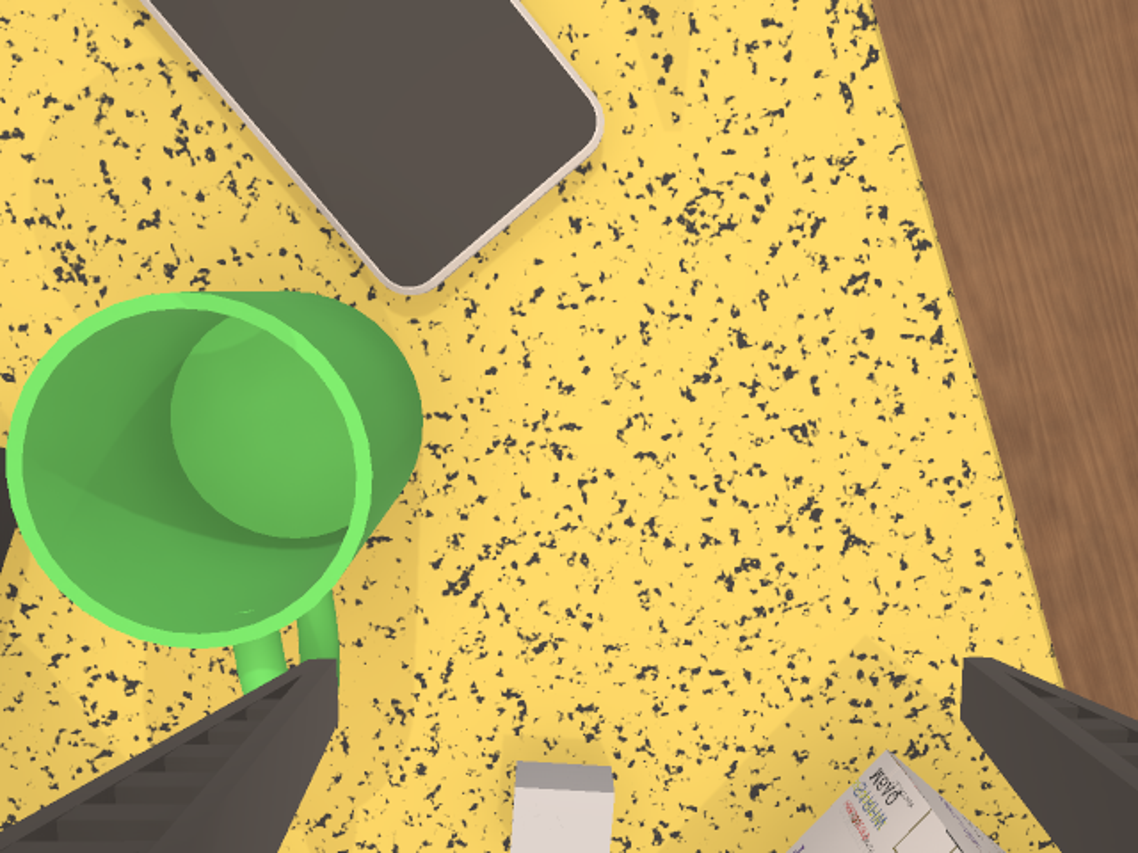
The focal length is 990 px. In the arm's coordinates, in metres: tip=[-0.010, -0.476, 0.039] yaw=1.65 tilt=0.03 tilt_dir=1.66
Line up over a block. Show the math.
Block: at (562, 807)
Spot straight below the gripper: (598, 491)
Error right in the image ≈ -0.011 m
Error up in the image ≈ -0.083 m
Image right, in the arm's axes = (cos(yaw), sin(yaw)) = (cos(1.65), sin(1.65)) = (-0.079, 0.997)
Image up, in the arm's axes = (-sin(yaw), cos(yaw)) = (-0.997, -0.079)
Move = error right · image right + error up · image up = -0.011 · (-0.079, 0.997) + (-0.083) · (-0.997, -0.079) = (0.084, -0.004) m
Target = tip + move = (-0.010, -0.476) + (0.084, -0.004) = (0.074, -0.480) m
Length of the move = √(0.084² + (-0.004)²) = 0.084 m
Lined up to begin with (within 0.02 m)? 0.084 ≥ 0.02, so no
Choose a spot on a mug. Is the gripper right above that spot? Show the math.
Mug: at (214, 466)
Spot straight below the gripper: (598, 491)
Error right in the image ≈ -0.102 m
Error up in the image ≈ 0.008 m
Image right, in the arm's axes = (cos(yaw), sin(yaw)) = (cos(1.65), sin(1.65)) = (-0.079, 0.997)
Image up, in the arm's axes = (-sin(yaw), cos(yaw)) = (-0.997, -0.079)
Move = error right · image right + error up · image up = -0.102 · (-0.079, 0.997) + 0.008 · (-0.997, -0.079) = (0.000, -0.102) m
Target = tip + move = (-0.010, -0.476) + (0.000, -0.102) = (-0.010, -0.578) m
Length of the move = √(0.000² + (-0.102)²) = 0.102 m
Lined up (within 0.02 m)? 0.102 ≥ 0.02, so no
